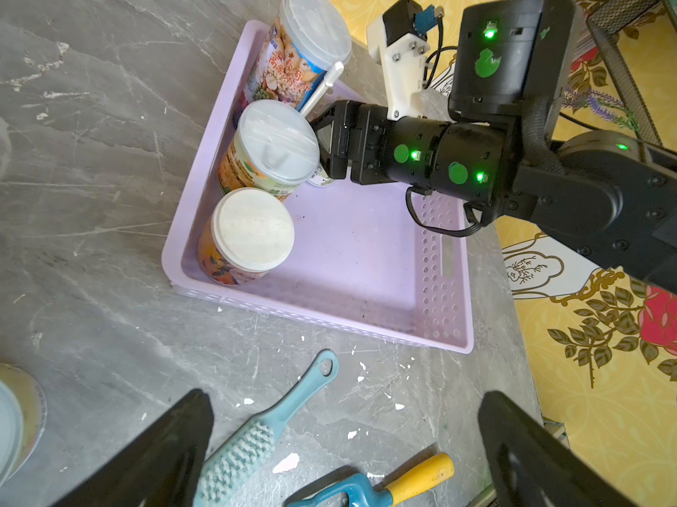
Please determine whether the point at 604,179 is closer to the camera than the point at 268,77. True or false? True
Which sits in front relative to the camera, the basket @ 350,268 or the point at 255,106? The point at 255,106
How far from the camera would you say the point at 218,355 is? [centimeters] 25.8 centimetres
distance camera the point at 199,491
[centimeters] 22.1 centimetres
What's the distance from my viewpoint to the point at 438,417? [centimeters] 39.9 centimetres
